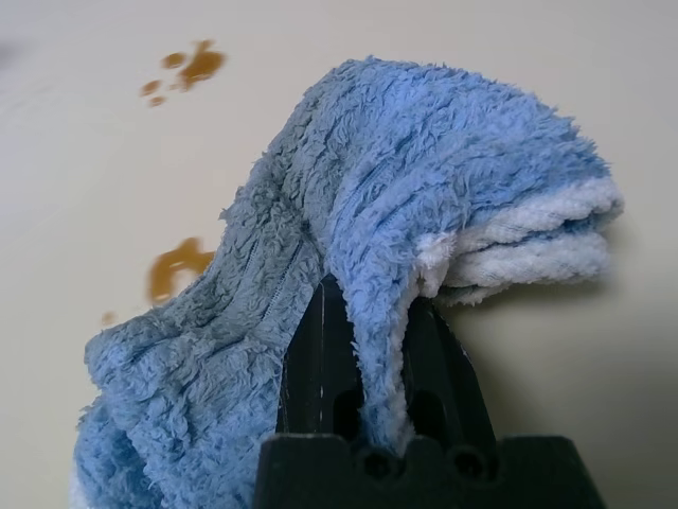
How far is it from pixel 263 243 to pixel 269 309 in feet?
0.066

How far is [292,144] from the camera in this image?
0.437 ft

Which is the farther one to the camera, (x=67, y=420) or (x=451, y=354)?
(x=67, y=420)

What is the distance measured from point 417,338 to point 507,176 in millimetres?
43

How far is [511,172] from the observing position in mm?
97

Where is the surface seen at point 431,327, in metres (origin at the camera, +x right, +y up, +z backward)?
(0.023, -0.017, -0.095)

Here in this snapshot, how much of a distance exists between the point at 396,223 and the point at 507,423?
6.2 cm

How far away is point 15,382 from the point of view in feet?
0.516

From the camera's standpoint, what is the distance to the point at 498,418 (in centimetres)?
11.1

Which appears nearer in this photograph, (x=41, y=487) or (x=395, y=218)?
(x=395, y=218)

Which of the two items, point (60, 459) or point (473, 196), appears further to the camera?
point (60, 459)

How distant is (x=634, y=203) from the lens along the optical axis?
0.119 meters

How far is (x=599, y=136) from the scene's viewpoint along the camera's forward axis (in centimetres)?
13.0

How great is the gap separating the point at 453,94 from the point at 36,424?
17.6 cm

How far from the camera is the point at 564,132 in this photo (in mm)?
98

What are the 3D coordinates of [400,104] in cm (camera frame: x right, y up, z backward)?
(1.9, 4.3, -11.9)

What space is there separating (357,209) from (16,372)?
15.1 centimetres

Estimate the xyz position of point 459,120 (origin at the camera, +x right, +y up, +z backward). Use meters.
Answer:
(0.034, 0.036, -0.111)

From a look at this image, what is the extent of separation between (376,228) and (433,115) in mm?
39

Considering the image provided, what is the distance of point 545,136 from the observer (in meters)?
0.099

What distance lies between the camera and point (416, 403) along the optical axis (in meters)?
0.082
